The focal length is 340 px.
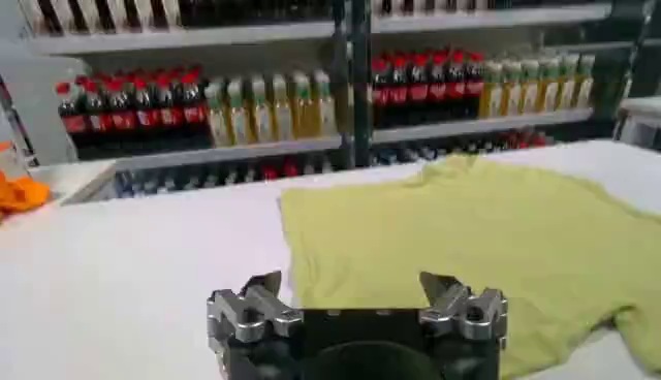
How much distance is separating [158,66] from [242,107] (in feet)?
1.46

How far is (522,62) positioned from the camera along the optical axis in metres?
1.22

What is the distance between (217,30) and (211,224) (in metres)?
0.74

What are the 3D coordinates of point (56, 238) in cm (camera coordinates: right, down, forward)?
(-41.0, 6.5, 50.3)

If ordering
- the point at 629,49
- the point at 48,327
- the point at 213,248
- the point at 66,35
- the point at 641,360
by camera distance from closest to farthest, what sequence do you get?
the point at 641,360
the point at 48,327
the point at 213,248
the point at 66,35
the point at 629,49

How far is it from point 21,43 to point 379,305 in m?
1.26

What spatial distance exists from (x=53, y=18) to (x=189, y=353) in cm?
114.1

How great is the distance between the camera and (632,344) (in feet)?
0.95

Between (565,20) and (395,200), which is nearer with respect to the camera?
(395,200)

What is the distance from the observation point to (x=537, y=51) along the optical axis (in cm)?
143.5

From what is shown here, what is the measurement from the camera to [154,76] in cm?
109.9

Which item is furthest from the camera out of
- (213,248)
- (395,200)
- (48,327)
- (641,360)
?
(395,200)

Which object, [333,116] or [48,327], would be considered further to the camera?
[333,116]

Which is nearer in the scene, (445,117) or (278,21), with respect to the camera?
(278,21)

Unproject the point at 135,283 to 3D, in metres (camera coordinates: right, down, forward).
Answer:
(-0.230, 0.105, 0.397)

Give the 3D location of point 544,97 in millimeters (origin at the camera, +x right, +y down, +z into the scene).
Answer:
(792, -359, 1254)

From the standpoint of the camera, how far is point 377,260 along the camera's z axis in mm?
415

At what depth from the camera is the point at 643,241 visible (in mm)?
423

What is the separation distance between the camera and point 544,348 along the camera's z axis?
0.28 m

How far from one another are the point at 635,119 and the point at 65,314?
1551mm

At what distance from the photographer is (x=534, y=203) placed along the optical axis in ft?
1.72

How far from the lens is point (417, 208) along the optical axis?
21.01 inches

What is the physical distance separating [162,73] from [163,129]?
0.20 m
